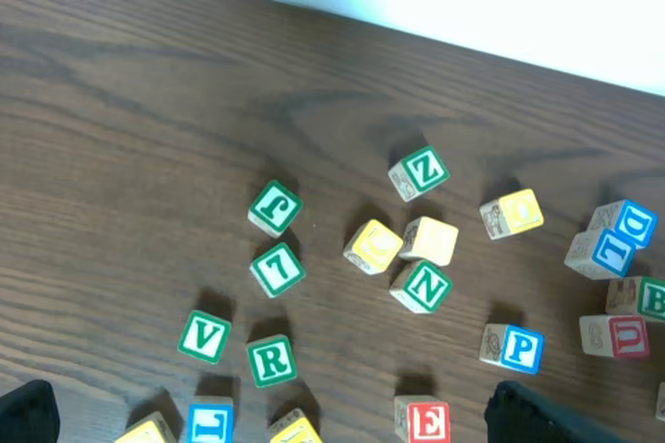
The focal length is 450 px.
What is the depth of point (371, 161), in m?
0.378
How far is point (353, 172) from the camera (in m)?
0.375
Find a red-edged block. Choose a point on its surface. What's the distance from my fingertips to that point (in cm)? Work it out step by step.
Where the fingertips would meet: pixel (263, 408), depth ≈ 9.5 cm
Red-edged block: pixel (420, 410), depth ≈ 32.1 cm
Forward = object depth - fingertip depth = 32.1 - 9.5 = 22.6 cm
Right of the fingertips ≈ 11.0 cm
Down from the fingertips ≈ 8.2 cm
Total distance = √(forward² + right² + down²) = √(22.6² + 11.0² + 8.2²) = 26.4 cm
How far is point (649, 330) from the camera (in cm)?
37.5
